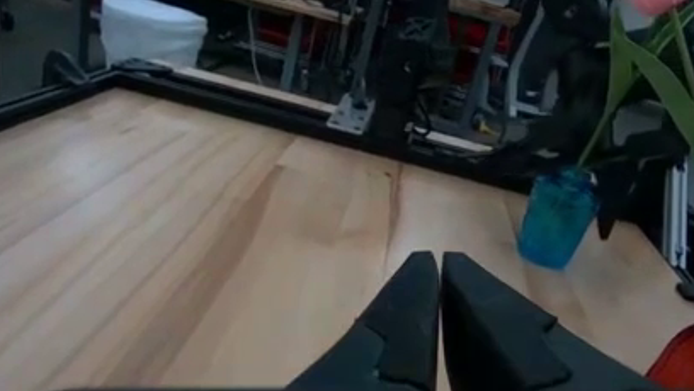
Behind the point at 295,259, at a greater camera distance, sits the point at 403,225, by 100 mm.
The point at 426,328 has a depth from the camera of 72 mm.
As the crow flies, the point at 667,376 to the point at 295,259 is 282 mm.
